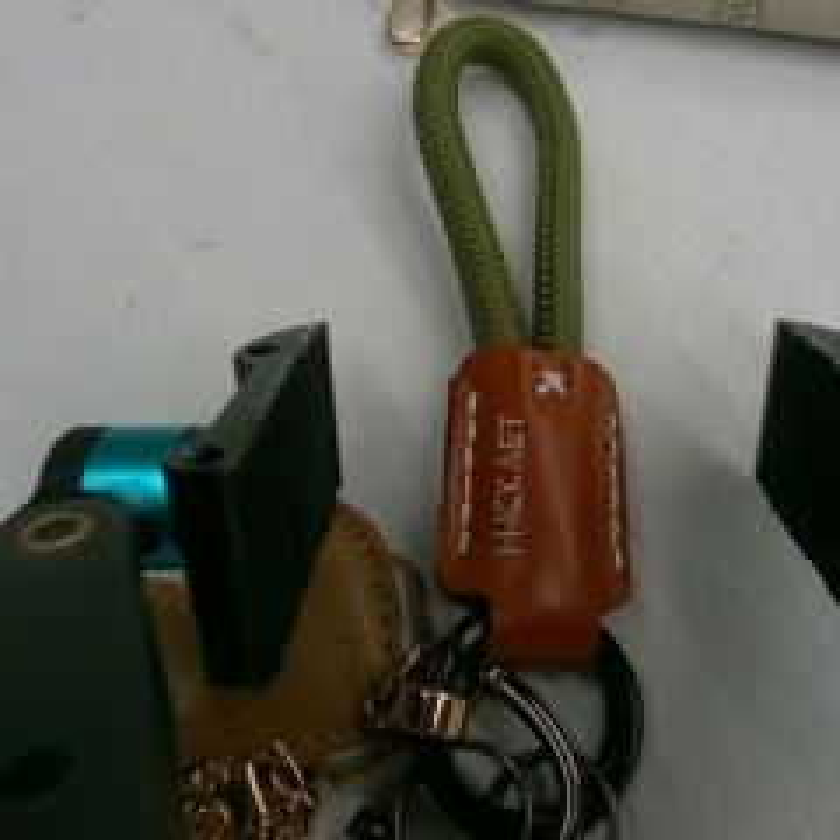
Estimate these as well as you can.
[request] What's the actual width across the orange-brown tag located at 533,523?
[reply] I'd put it at 22mm.
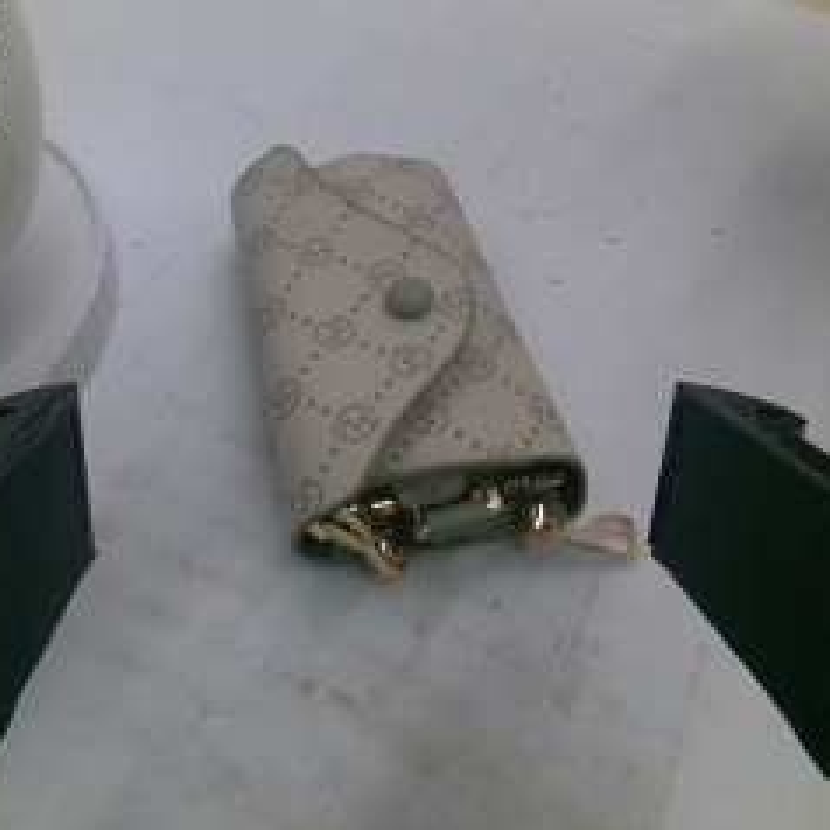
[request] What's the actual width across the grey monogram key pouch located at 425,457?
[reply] I'd put it at 57mm.
